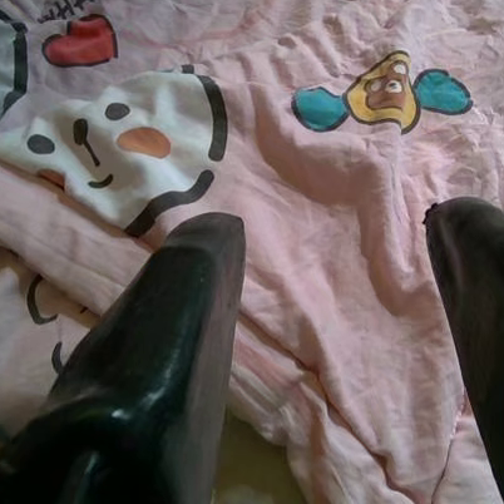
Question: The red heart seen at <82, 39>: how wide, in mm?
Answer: 64 millimetres

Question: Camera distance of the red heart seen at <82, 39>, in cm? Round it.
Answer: 46 centimetres

